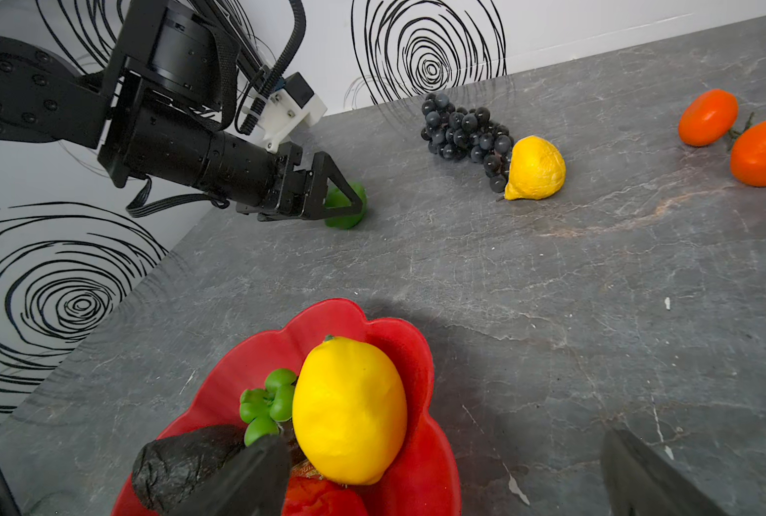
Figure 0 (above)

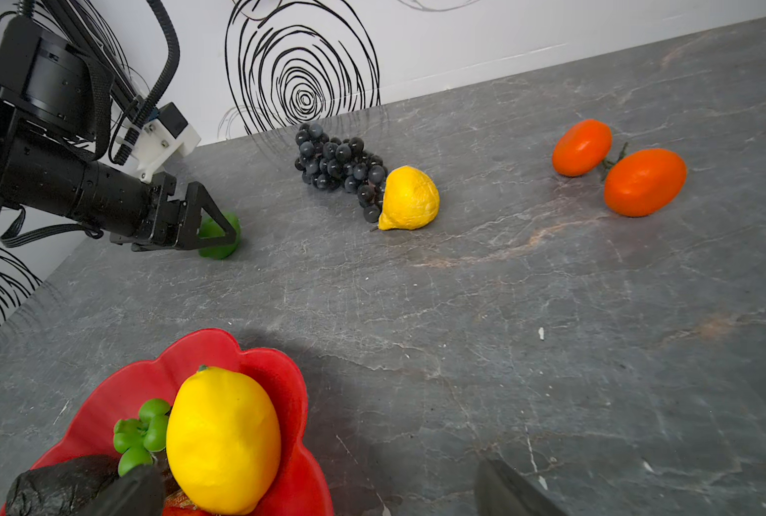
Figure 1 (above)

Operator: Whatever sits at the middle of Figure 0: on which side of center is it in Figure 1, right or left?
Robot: left
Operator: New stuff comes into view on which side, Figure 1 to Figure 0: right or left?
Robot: left
